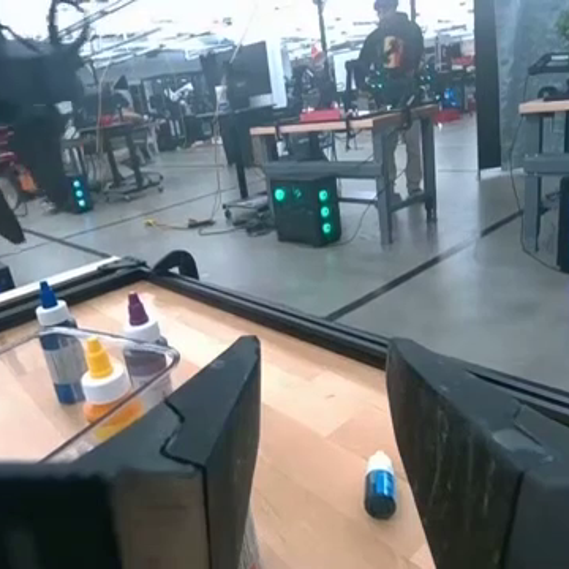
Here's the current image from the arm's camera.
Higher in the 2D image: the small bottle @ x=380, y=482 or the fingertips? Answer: the fingertips
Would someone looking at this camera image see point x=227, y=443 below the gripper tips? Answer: yes
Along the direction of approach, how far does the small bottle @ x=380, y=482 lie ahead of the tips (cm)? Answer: ~15.1 cm
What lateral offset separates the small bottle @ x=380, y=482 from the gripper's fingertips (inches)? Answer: right: 2.2 in
